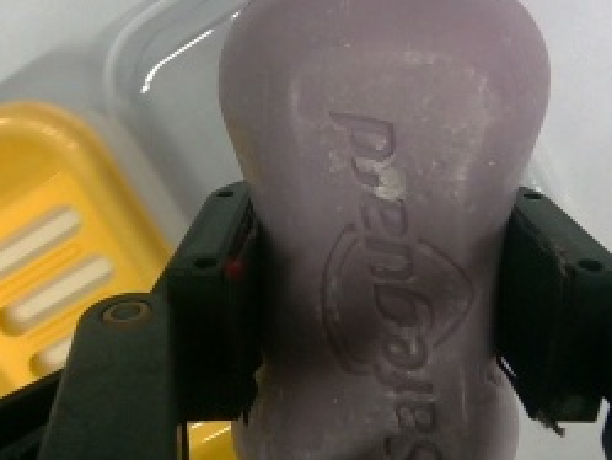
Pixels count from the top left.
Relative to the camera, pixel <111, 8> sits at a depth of 0.152m.
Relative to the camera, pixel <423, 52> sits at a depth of 0.063m.
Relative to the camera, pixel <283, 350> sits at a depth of 0.077m.
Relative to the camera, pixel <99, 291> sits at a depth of 0.166m.
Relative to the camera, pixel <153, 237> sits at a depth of 0.133m.
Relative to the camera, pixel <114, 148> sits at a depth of 0.162m.
